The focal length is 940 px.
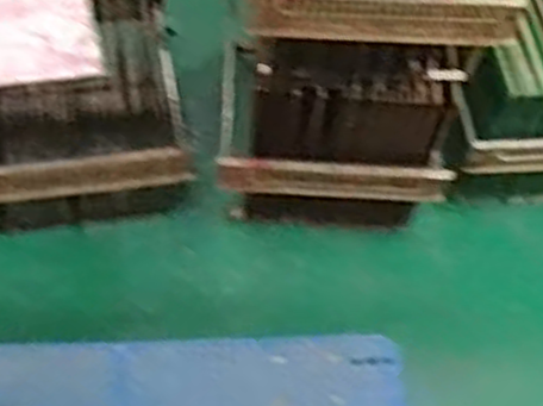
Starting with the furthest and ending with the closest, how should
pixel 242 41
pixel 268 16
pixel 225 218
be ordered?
pixel 225 218
pixel 242 41
pixel 268 16

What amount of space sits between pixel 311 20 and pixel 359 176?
0.411 m

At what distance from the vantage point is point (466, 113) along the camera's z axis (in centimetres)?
165.9

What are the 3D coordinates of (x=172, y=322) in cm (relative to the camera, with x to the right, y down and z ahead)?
(-19.2, 23.1, 183.7)

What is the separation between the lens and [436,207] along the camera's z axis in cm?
180.1

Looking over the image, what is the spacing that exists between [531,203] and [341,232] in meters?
0.392

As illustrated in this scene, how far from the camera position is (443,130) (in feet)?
5.464

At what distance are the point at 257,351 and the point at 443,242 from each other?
0.507 m

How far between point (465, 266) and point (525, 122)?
0.315 metres

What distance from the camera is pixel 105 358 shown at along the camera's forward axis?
4.902ft

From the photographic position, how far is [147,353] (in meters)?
1.515

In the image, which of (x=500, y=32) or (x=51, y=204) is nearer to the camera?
(x=500, y=32)

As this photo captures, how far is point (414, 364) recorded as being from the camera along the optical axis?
5.759 ft

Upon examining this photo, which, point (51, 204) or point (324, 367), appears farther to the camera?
point (51, 204)

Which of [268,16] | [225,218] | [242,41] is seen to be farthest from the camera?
[225,218]

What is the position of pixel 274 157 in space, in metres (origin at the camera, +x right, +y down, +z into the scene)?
(0.006, -0.081, 1.685)

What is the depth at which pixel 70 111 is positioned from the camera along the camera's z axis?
1.756m

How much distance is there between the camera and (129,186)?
5.735 feet

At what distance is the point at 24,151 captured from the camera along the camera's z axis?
5.942 feet

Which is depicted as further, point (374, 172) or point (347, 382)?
point (374, 172)

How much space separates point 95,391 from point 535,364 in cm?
86.7

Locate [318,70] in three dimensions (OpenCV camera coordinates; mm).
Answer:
(74, -208, 1484)

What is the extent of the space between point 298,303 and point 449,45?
0.612 m
